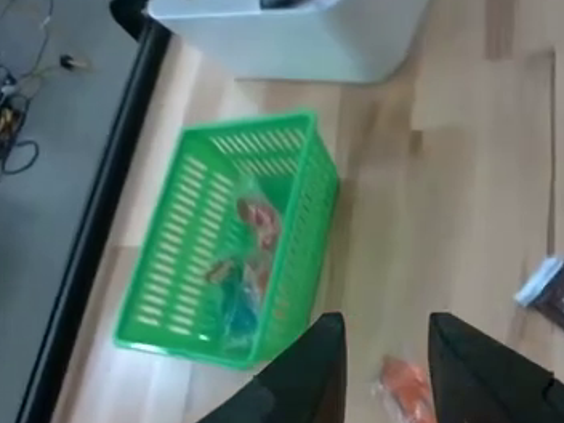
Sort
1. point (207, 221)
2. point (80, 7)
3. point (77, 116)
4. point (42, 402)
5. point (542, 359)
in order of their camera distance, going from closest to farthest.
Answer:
1. point (542, 359)
2. point (207, 221)
3. point (42, 402)
4. point (77, 116)
5. point (80, 7)

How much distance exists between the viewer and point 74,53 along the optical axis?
274.7 centimetres

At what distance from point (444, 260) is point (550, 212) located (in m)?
0.061

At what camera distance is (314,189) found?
0.309 meters

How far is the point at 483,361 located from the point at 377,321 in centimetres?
21.8

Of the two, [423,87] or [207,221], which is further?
[207,221]

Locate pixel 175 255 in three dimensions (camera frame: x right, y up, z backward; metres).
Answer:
(-0.070, -0.030, -0.355)

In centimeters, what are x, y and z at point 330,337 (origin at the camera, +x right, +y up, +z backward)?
(0.9, -2.2, -8.9)

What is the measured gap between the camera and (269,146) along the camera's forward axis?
34.4 centimetres

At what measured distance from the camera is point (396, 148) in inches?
13.05

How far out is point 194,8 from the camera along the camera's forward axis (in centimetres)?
44.0

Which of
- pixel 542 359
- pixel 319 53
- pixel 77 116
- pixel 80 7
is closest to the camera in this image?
pixel 542 359

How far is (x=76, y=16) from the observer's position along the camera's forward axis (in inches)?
114.67

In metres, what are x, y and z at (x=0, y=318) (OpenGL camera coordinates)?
(-1.099, -0.424, -2.146)

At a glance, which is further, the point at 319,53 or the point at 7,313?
the point at 7,313

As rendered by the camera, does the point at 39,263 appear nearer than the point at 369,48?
No

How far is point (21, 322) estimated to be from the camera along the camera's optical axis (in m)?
2.053

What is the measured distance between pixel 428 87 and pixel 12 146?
2.771m

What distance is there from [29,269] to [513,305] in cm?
223.0

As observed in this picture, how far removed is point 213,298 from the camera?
354 mm

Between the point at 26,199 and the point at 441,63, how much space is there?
2412 mm

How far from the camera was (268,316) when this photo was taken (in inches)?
10.59
